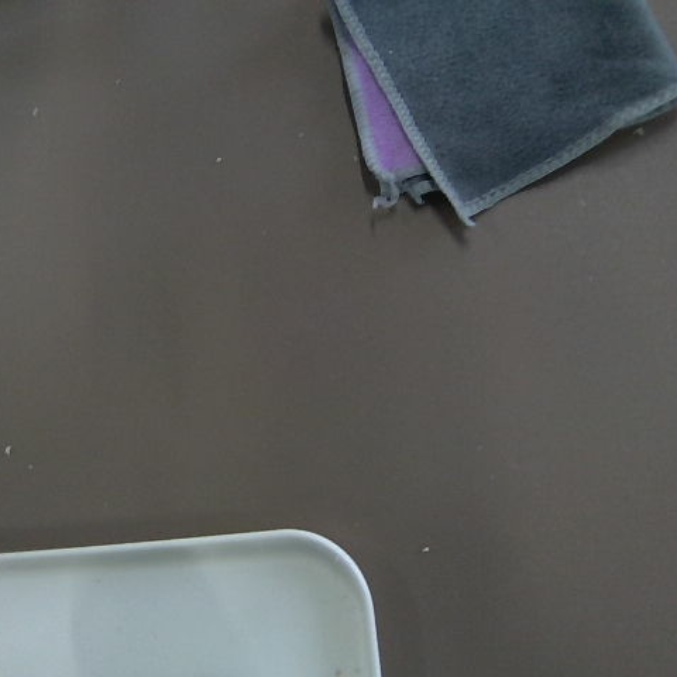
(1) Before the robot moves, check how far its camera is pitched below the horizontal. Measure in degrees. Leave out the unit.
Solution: 77
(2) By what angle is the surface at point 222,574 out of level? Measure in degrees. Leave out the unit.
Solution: 1
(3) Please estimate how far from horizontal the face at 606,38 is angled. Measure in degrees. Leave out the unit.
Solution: 6
